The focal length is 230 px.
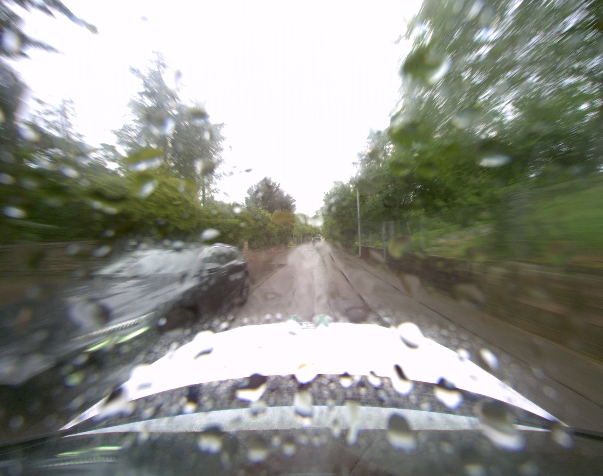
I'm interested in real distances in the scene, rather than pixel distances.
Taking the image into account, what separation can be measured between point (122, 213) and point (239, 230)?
5.02 m

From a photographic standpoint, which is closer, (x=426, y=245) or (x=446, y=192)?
(x=426, y=245)

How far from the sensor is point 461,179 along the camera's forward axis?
54.2 ft

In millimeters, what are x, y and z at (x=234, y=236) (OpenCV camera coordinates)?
(-3833, -10, 12148)

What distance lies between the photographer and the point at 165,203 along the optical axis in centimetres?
931

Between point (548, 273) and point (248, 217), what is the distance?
13.3m

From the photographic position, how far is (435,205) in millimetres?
15667

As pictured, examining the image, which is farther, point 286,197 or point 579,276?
point 286,197

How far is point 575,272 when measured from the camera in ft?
8.36

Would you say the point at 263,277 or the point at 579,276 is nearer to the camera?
the point at 579,276

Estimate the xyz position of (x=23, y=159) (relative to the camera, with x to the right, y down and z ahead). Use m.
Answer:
(-6.19, -1.67, 4.96)

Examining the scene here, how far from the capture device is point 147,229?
32.0 feet

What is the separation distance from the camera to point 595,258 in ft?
8.22

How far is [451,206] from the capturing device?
15.3 meters

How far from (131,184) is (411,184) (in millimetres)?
16130

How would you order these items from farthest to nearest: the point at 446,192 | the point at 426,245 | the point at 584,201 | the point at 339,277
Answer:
the point at 446,192 → the point at 339,277 → the point at 426,245 → the point at 584,201

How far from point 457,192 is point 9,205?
1957 centimetres

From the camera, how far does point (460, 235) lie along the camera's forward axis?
5.65 m

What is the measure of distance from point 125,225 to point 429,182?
17711 mm

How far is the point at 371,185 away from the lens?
1746 centimetres

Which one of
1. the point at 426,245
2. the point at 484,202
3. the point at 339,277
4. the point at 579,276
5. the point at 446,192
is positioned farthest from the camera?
the point at 446,192

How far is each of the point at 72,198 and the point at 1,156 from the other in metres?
6.20

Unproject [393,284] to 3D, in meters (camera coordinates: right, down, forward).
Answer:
(2.45, 1.33, 6.30)
